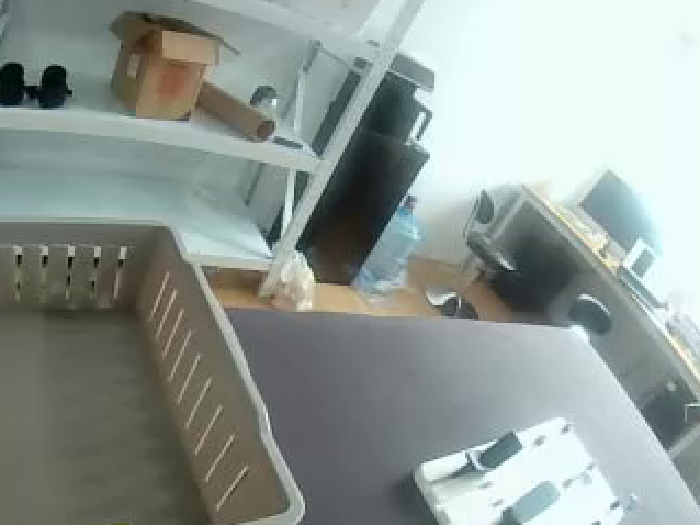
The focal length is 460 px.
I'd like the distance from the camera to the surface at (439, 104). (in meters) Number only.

2.17

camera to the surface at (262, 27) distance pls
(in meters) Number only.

1.58

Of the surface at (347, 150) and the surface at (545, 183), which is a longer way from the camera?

surface at (545, 183)

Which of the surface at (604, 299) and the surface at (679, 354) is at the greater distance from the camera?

surface at (604, 299)

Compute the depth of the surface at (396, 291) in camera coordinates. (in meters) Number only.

2.30

